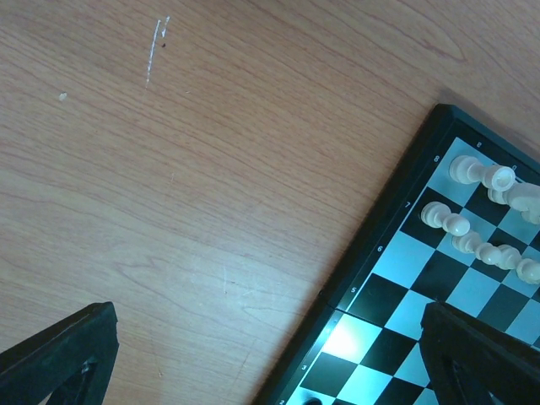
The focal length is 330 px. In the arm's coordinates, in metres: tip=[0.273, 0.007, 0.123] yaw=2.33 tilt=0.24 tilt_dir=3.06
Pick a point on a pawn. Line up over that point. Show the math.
Pawn: pixel (435, 215)
Spot straight below the gripper: (236, 211)
Offset right in the picture ≈ 0.115 m
Offset up in the picture ≈ -0.001 m
Picture right, in the arm's axes = (cos(yaw), sin(yaw)) = (cos(2.33), sin(2.33)) = (-0.688, 0.725)
Picture up, in the arm's axes = (-sin(yaw), cos(yaw)) = (-0.725, -0.688)
Move = offset right * picture right + offset up * picture up = 0.115 * (-0.688, 0.725) + (-0.001) * (-0.725, -0.688) = (-0.078, 0.084) m
New position = tip + move = (0.273, 0.007) + (-0.078, 0.084) = (0.195, 0.091) m
Distance to move = sqrt((-0.078)^2 + 0.084^2) = 0.115 m
Lined up to begin with (within 0.02 m)? 0.115 >= 0.02, so no
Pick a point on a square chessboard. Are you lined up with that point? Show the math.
Square chessboard: pixel (353, 352)
Spot straight below the gripper: (236, 211)
Offset right in the picture ≈ 0.075 m
Offset up in the picture ≈ -0.101 m
Picture right, in the arm's axes = (cos(yaw), sin(yaw)) = (cos(2.33), sin(2.33)) = (-0.688, 0.725)
Picture up, in the arm's axes = (-sin(yaw), cos(yaw)) = (-0.725, -0.688)
Move = offset right * picture right + offset up * picture up = 0.075 * (-0.688, 0.725) + (-0.101) * (-0.725, -0.688) = (0.022, 0.124) m
New position = tip + move = (0.273, 0.007) + (0.022, 0.124) = (0.295, 0.131) m
Distance to move = sqrt(0.022^2 + 0.124^2) = 0.126 m
Lined up (within 0.02 m)? 0.126 >= 0.02, so no
